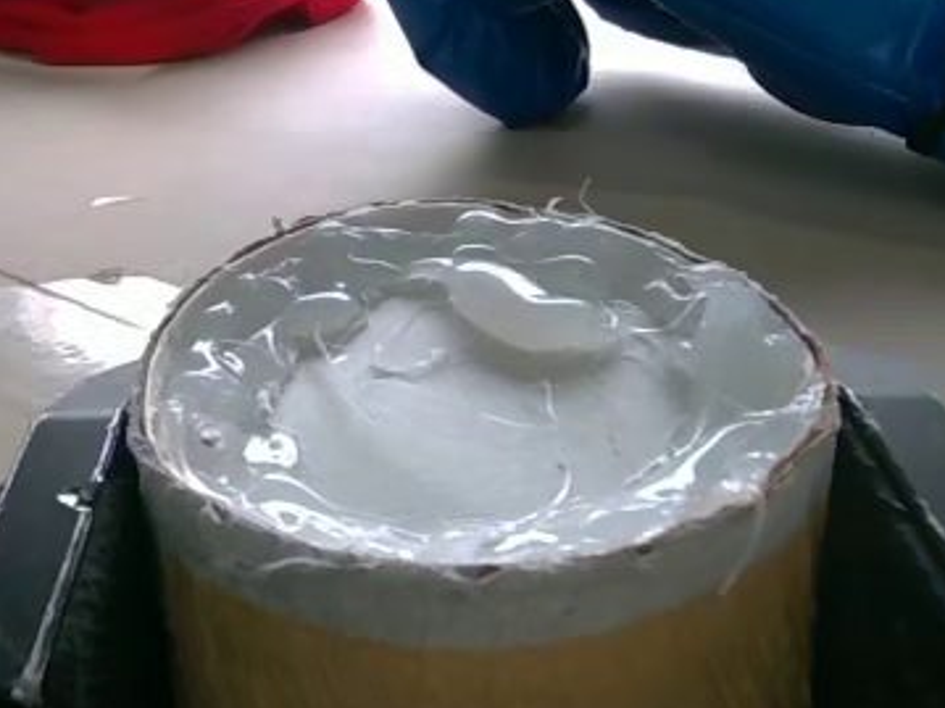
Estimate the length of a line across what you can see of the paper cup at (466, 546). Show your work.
Actual size ≈ 4.4 cm
Endpoints: (159, 546), (814, 546)
Size in the image = 814 − 159 = 655 px
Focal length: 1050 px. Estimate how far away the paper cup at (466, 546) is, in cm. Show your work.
Distance = focal length × actual size ÷ size in the image = 1050 × 4.4 ÷ 655 = 7.1 cm
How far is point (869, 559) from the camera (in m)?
0.068
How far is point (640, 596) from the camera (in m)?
0.061
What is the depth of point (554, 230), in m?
0.091
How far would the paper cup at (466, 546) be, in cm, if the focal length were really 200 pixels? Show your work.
Distance = focal length × actual size ÷ size in the image = 200 × 4.4 ÷ 655 = 1.3 cm
